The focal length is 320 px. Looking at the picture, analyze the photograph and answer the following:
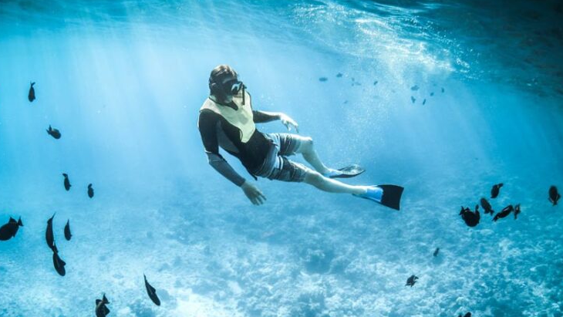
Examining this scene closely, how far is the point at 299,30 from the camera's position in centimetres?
2257

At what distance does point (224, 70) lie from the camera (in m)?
4.30

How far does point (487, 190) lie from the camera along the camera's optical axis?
21.9m

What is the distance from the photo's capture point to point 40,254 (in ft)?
52.1

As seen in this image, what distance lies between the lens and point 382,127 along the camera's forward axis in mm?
58643

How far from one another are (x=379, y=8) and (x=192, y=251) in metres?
14.3

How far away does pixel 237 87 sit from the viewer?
425cm

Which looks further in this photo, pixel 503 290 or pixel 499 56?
pixel 499 56

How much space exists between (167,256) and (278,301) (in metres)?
6.33

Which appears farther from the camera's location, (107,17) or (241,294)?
(107,17)

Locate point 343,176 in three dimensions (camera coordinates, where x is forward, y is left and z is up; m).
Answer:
(6.11, -1.17, -0.34)

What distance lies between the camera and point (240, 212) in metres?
19.4

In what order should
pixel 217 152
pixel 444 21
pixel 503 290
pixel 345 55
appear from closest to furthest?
pixel 217 152
pixel 503 290
pixel 444 21
pixel 345 55

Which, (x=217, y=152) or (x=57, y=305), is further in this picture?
(x=57, y=305)

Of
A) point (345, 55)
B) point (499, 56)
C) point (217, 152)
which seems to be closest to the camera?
point (217, 152)

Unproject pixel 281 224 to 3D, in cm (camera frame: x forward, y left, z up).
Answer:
(1773, 4, -362)

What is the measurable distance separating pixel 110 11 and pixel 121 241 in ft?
45.1

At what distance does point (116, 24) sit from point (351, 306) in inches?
952

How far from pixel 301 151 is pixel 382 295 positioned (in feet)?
29.6

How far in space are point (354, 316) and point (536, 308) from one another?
19.4ft

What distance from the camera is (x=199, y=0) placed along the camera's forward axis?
1632cm

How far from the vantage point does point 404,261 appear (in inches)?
548

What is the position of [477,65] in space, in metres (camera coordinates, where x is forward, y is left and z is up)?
(23.44, -14.21, 6.72)
